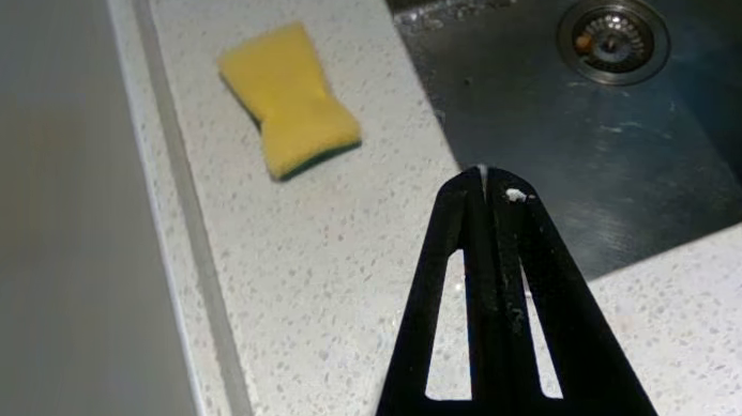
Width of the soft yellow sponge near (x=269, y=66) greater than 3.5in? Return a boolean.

False

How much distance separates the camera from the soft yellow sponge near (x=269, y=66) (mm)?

About 416mm from the camera.

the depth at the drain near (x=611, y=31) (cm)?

Around 75cm.

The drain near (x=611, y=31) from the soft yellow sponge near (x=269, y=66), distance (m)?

It comes to 0.45m.

